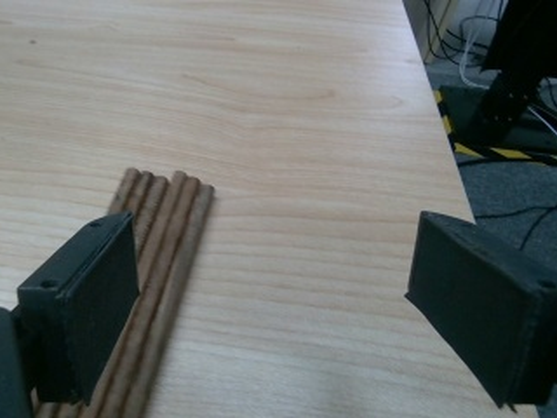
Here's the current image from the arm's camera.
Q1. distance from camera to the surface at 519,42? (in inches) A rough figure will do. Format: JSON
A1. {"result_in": 43}

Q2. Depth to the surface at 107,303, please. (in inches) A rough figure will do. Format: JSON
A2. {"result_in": 3}

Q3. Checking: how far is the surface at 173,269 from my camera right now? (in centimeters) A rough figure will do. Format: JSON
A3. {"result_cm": 14}

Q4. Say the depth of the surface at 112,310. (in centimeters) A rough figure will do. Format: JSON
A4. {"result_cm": 8}

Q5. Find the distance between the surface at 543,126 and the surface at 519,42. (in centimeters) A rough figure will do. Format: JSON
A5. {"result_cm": 31}

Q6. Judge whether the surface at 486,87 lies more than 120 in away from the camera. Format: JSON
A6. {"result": false}

